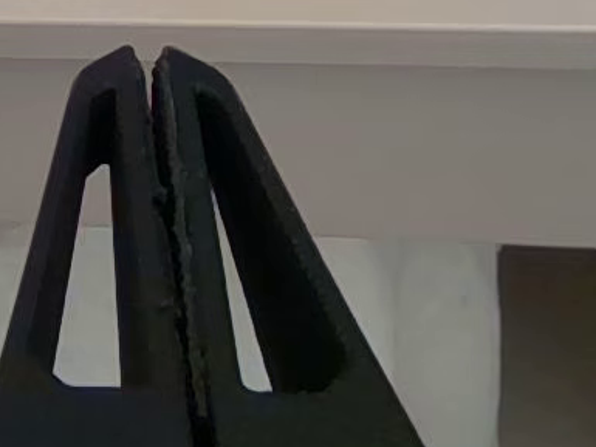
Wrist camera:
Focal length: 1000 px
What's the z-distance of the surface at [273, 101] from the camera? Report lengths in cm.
Roughly 31.2 centimeters from the viewpoint.

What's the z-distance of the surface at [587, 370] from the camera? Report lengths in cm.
Roughly 81.5 centimeters from the viewpoint.

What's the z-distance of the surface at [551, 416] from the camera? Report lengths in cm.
Roughly 78.9 centimeters from the viewpoint.

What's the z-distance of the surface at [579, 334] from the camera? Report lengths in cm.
Roughly 83.5 centimeters from the viewpoint.

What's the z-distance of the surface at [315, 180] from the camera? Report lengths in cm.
Roughly 34.3 centimeters from the viewpoint.

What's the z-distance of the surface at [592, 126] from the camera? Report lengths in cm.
Roughly 33.0 centimeters from the viewpoint.

